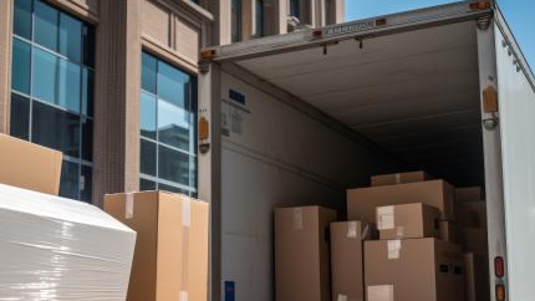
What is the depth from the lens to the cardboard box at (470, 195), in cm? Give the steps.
Edge pixels: (455, 195), (483, 193)
True span across the line of sight ≈ 27.1 cm
Span in pixels = √((483 - 455)² + (195 - 193)²) = 28 px
Focal length ≈ 700 px
Distance from the camera = focal length · true span / span in pixels = 700 · 27.1 / 28 = 677.5 cm
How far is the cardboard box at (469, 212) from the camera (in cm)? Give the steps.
Edge pixels: (456, 214), (485, 214)
True span across the line of sight ≈ 28.2 cm
Span in pixels = 485 - 456 = 29 px
Distance from the camera = focal length · true span / span in pixels = 700 · 28.2 / 29 = 680.7 cm
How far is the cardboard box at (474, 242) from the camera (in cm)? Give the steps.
Edge pixels: (477, 228), (477, 254)
True span across the line of sight ≈ 23.9 cm
Span in pixels = 254 - 228 = 26 px
Distance from the camera = focal length · true span / span in pixels = 700 · 23.9 / 26 = 643.5 cm
